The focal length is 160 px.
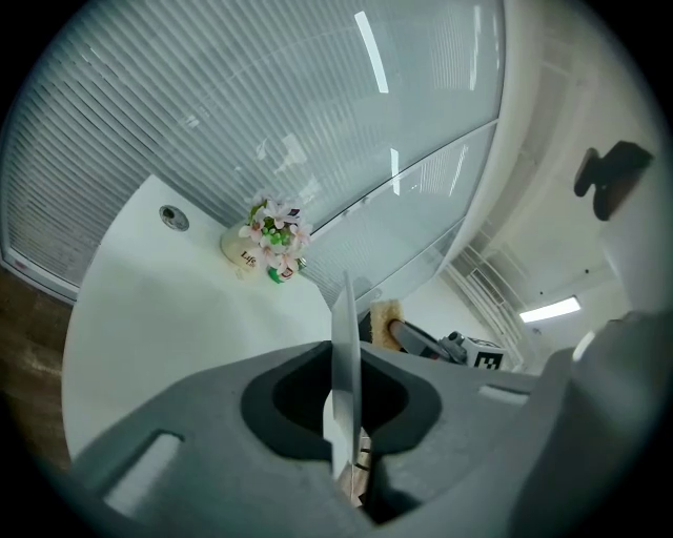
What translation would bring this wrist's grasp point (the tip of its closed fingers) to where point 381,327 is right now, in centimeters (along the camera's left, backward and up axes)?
(-6.4, -12.7, -4.4)

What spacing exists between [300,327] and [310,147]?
51.4cm

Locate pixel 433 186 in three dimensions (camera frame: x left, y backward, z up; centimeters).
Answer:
(-57.4, -78.3, 46.6)

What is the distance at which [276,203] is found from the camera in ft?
1.00

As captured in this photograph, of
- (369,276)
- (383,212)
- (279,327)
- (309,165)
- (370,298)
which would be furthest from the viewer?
(370,298)

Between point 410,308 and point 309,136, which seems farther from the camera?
point 410,308

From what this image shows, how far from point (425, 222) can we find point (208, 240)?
4.093 feet

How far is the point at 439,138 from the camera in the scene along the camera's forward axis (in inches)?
20.64

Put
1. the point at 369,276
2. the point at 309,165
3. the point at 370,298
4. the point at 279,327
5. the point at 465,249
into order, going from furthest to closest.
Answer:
the point at 465,249 → the point at 370,298 → the point at 369,276 → the point at 309,165 → the point at 279,327

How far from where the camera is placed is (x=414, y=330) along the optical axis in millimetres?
214

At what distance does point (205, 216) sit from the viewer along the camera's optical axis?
1.046 feet

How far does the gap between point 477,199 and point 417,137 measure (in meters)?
1.37

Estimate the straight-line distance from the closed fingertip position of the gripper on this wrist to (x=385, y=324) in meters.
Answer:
0.15

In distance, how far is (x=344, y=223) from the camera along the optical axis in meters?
0.68

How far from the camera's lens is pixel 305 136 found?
35.3cm

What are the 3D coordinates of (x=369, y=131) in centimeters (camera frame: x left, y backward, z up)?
(-10.9, -41.2, 43.0)

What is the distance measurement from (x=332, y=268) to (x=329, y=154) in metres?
0.60

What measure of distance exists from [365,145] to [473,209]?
1.75 metres

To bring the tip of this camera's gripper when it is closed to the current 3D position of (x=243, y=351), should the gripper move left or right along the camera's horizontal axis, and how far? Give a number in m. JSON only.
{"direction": "left", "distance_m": 0.155}

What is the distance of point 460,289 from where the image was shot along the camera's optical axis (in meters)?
3.15

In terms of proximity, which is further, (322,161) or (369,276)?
(369,276)

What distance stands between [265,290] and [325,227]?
35.1cm

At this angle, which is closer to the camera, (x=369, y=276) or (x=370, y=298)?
(x=369, y=276)

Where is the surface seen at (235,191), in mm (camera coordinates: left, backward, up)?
(280, -376, 208)

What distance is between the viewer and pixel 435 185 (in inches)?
30.89

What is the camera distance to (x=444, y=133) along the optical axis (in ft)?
1.69

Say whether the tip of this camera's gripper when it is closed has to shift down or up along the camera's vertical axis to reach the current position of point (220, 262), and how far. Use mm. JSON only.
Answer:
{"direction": "up", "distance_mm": 62}
